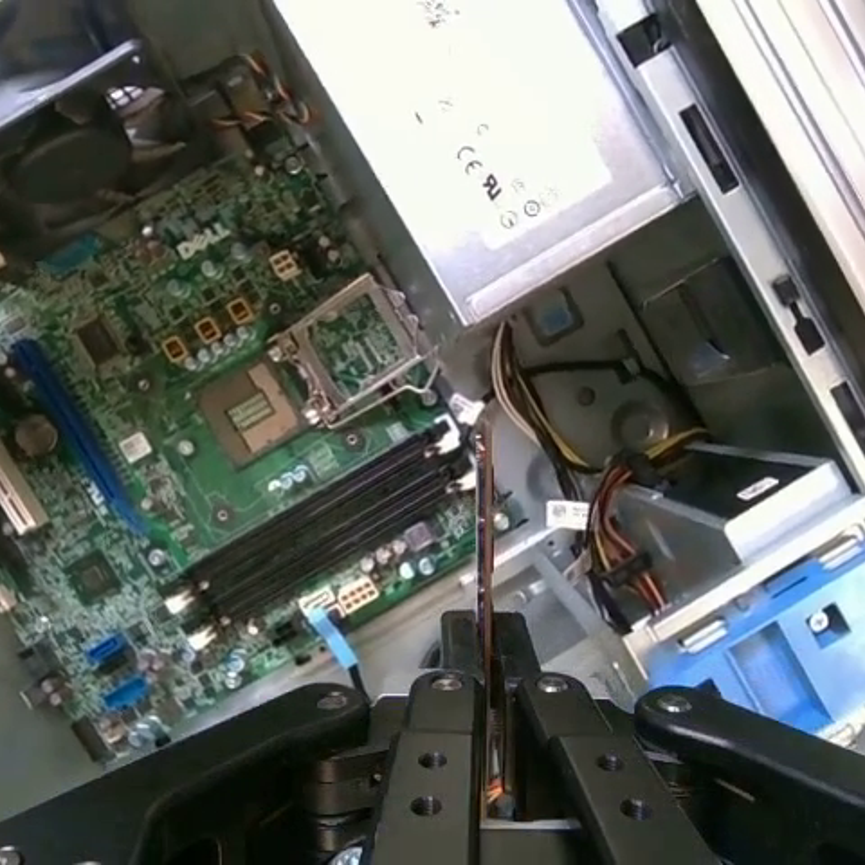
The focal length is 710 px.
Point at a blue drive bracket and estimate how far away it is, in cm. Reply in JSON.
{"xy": [815, 644], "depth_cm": 21.1}
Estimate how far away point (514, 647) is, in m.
0.145
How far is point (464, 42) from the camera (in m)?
0.209
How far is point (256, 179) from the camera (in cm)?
34.8
